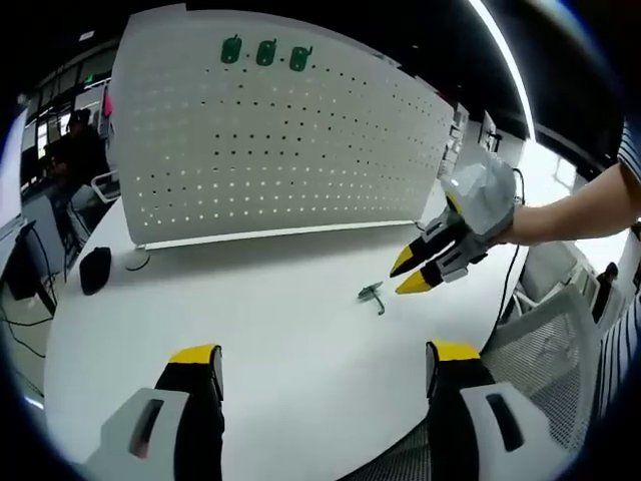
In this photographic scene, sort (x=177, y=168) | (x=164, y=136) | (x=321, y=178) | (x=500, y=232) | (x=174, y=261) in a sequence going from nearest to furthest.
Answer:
(x=500, y=232), (x=164, y=136), (x=177, y=168), (x=174, y=261), (x=321, y=178)

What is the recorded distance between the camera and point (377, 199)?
46.8cm

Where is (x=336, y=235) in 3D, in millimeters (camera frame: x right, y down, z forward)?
(28, -22, 434)

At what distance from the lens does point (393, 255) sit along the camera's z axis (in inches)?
16.26

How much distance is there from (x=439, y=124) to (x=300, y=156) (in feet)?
1.262

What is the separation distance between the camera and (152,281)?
232 mm

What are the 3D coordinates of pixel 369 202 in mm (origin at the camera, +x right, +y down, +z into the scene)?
(105, -98, 461)

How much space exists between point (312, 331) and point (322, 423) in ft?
0.365

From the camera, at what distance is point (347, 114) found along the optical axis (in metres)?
0.316

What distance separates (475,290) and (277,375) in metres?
0.408

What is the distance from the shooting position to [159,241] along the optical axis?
0.931ft

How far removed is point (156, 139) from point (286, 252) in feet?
0.925

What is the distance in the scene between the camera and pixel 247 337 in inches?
8.24

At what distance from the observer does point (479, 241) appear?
18.5 centimetres

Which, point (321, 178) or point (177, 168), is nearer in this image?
point (177, 168)

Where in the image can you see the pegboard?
(280, 150)

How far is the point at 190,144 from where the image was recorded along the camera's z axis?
23.5cm

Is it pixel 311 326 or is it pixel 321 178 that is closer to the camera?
pixel 311 326
